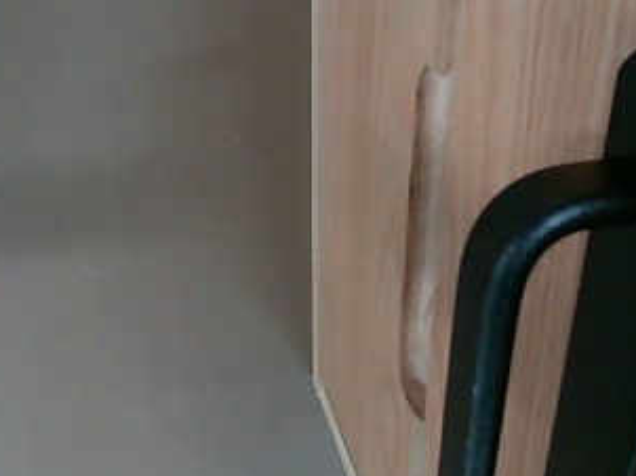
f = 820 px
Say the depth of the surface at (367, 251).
337 millimeters

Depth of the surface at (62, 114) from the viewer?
375 millimeters

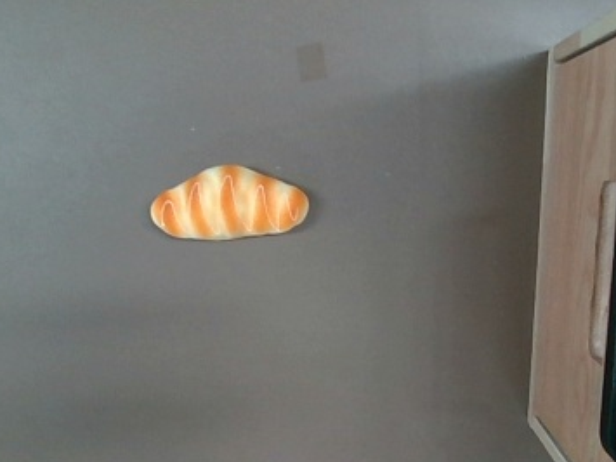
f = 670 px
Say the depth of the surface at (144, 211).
623 millimeters

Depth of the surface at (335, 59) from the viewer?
601 millimeters

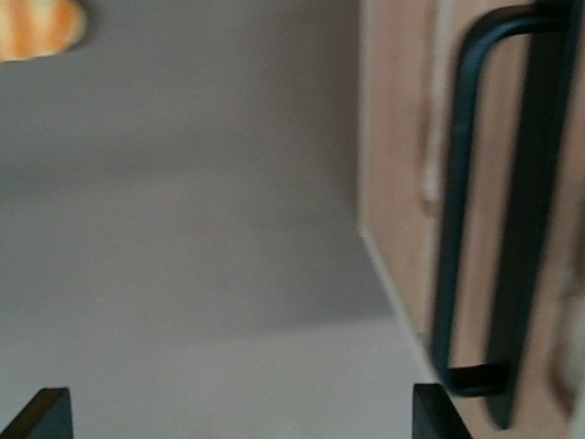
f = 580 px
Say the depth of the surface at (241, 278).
540 millimeters

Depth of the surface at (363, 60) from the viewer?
451 millimeters

